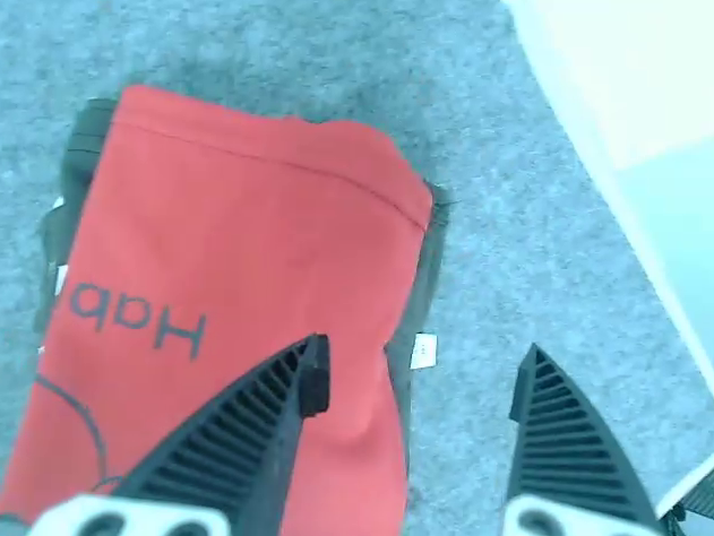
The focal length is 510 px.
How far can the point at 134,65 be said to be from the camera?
24.5 centimetres

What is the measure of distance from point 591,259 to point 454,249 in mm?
89

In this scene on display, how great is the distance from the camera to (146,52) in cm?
24.6

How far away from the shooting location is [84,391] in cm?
18.9

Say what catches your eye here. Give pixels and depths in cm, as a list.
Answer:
- folded red shirt [222,290]: 20.3 cm
- dark folded shirt [77,155]: 20.2 cm

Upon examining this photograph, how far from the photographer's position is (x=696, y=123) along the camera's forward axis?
12.83 inches

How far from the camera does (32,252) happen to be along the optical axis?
0.751ft

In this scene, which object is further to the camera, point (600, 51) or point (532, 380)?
point (600, 51)

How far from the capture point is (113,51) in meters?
0.243

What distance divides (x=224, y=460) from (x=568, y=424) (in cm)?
6.3

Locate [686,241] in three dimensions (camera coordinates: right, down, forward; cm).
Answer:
(20.2, -1.6, 31.0)

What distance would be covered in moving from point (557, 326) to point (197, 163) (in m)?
0.215

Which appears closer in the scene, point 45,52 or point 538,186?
point 45,52

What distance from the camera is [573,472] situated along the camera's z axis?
0.276ft

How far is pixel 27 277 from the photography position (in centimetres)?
22.8

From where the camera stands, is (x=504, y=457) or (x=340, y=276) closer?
(x=340, y=276)

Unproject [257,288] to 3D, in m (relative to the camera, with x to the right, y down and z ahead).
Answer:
(-0.040, 0.008, 0.206)

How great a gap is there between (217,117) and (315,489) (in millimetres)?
148
